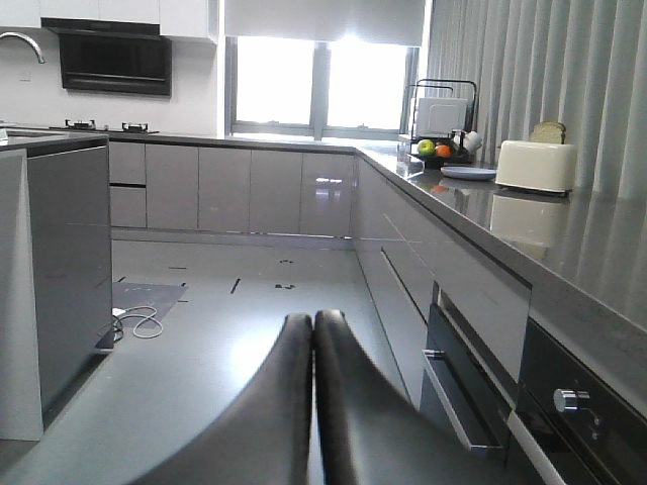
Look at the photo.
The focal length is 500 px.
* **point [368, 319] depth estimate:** 8.6 feet
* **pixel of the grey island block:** [61, 284]
